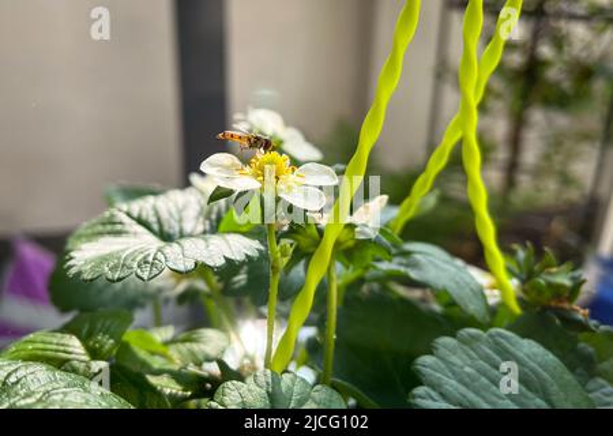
**Question:** Before I go further, how long is the hover fly in centimetres? A rough figure will do.
**Answer:** Roughly 1 centimetre.

